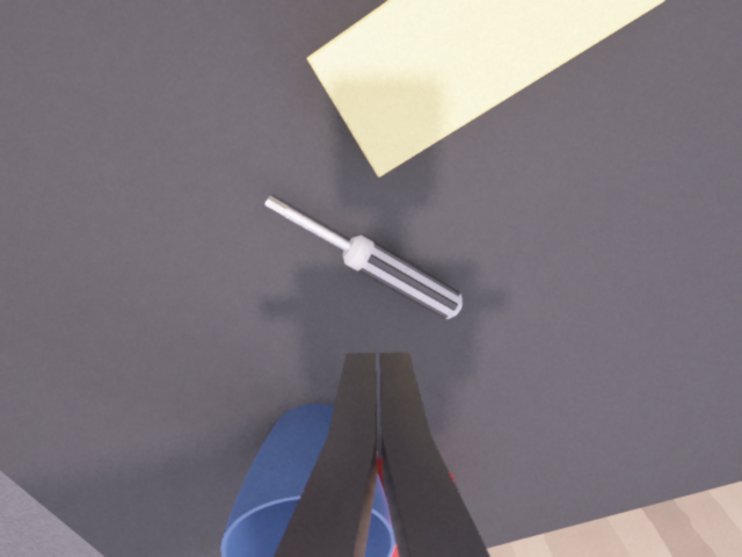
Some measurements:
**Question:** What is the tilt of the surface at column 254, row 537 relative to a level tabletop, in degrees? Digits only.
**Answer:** 80

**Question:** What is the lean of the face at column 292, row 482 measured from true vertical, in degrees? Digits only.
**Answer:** 5

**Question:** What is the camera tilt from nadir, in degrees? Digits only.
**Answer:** 29

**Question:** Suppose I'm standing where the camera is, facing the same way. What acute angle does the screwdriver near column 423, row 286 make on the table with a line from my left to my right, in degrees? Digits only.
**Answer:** 34

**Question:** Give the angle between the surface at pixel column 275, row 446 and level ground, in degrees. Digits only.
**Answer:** 76

